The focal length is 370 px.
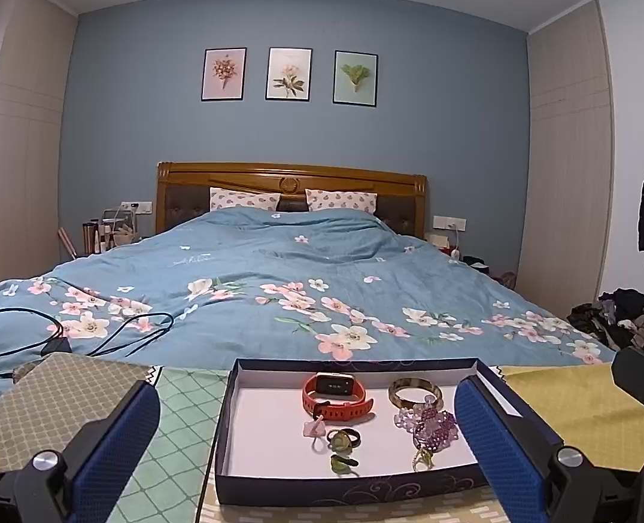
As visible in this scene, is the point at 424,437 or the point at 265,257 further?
the point at 265,257

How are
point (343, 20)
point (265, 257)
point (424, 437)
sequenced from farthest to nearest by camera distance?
point (343, 20), point (265, 257), point (424, 437)

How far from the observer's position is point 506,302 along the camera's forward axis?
1.130 meters

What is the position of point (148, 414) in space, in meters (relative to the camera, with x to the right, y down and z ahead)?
(-0.051, 0.044, 0.093)

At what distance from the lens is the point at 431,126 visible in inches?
94.65

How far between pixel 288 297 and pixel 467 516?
26.98 inches

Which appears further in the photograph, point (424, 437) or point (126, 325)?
point (126, 325)

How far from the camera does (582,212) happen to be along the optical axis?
6.134ft

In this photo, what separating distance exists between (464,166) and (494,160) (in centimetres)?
26.5

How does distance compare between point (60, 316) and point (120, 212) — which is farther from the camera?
point (120, 212)

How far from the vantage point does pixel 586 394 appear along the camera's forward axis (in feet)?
1.248

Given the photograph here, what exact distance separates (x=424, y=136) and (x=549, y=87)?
42.76 inches

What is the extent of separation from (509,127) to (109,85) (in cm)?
303.3

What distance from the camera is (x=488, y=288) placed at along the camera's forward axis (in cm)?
126.4

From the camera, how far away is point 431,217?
2.521 meters

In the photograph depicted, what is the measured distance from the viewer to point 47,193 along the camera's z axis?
2.193 m

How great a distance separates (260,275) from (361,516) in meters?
0.828

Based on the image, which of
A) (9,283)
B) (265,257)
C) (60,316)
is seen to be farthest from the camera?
(265,257)

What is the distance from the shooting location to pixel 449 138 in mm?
2424

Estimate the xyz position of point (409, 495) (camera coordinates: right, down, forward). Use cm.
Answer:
(6.9, 17.7, 23.5)

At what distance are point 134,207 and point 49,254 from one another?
818mm

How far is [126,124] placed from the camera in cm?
229.1

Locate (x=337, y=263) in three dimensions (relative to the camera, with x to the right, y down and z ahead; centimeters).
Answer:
(6.1, 0.8, 148.3)
